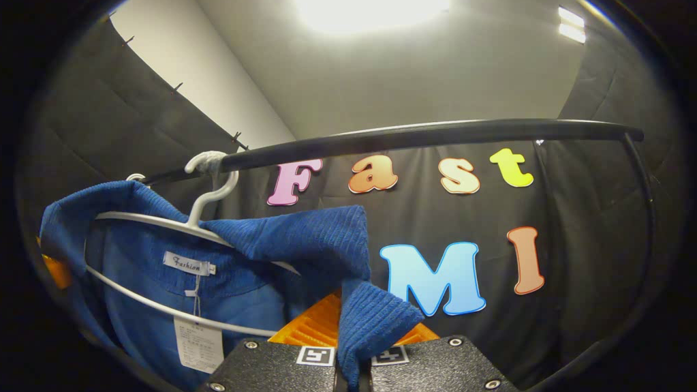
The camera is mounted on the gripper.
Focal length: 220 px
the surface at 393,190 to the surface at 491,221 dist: 0.43 metres
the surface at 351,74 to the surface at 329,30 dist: 0.62 metres
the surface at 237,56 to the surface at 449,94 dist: 2.37 metres
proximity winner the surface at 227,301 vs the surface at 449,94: the surface at 227,301
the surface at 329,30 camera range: 1.39 metres
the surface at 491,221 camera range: 0.67 metres
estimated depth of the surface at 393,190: 0.91 metres
